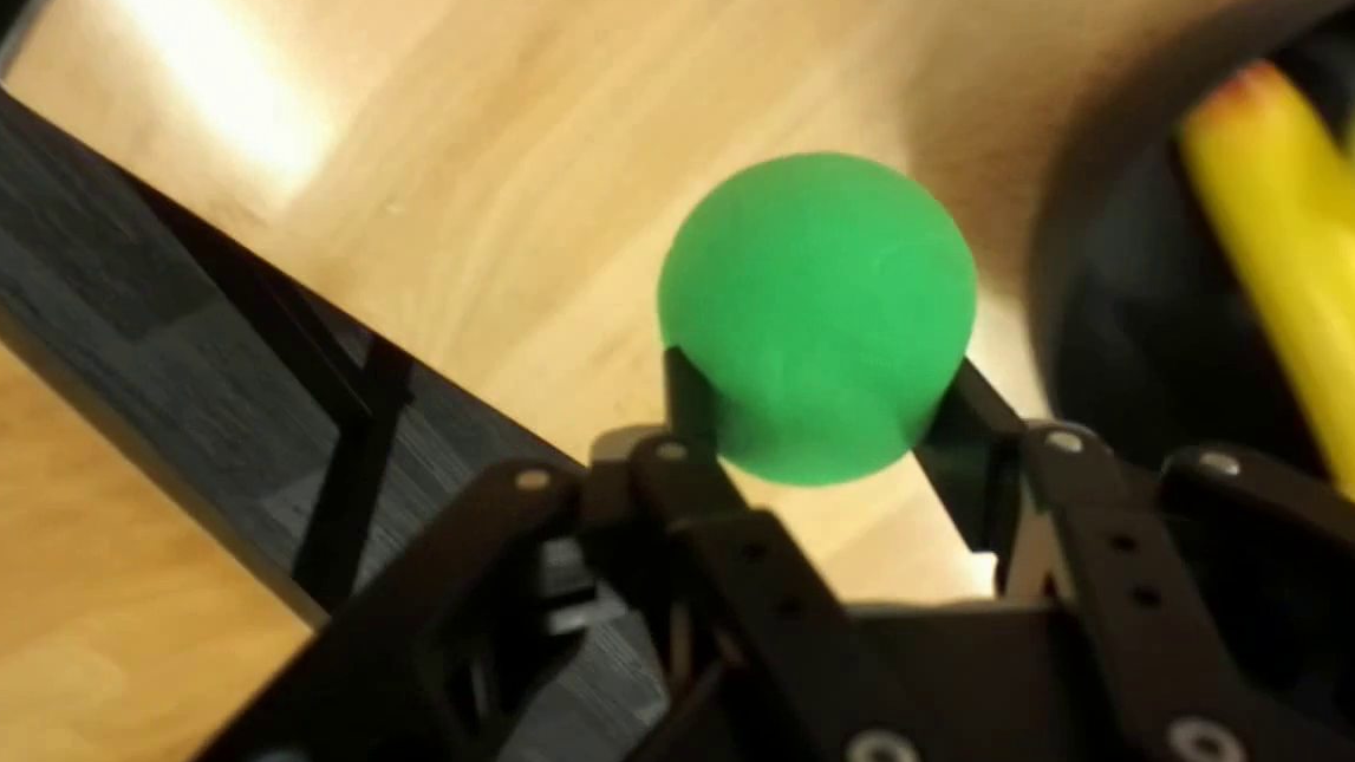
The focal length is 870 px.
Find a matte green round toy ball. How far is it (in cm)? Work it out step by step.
Pixel: (816, 288)
Edge pixels: (704, 374), (963, 242)
Size in the image = sqrt((963 - 704)^2 + (374 - 242)^2) = 291 px
Actual size: about 5.0 cm
Depth = focal length * actual size / size in the image = 870 * 5.0 / 291 = 14.9 cm
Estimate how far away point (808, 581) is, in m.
0.089
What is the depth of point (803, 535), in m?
0.353
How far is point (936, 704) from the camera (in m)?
0.082
